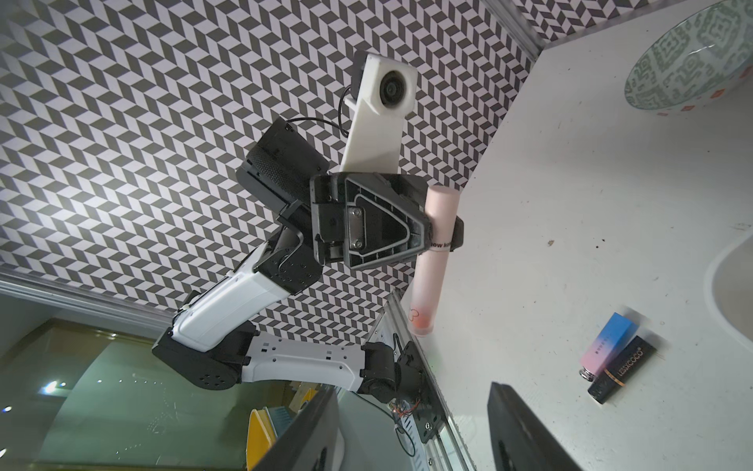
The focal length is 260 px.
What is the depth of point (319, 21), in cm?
51.2
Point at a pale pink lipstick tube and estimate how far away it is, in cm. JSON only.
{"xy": [432, 285], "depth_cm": 16.3}
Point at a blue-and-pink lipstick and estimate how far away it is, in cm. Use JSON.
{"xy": [607, 342], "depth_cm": 28.9}
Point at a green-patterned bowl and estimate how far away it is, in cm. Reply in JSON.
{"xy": [688, 61], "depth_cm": 33.0}
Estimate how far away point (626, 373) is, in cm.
27.0
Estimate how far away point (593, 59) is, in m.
0.475
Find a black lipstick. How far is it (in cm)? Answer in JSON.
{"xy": [622, 370], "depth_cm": 27.1}
